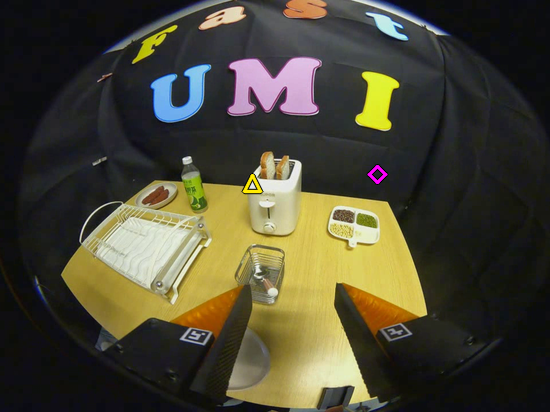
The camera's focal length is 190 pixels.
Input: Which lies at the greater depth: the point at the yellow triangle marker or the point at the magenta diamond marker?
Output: point at the magenta diamond marker
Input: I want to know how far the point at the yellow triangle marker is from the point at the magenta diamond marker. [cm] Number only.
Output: 58.0
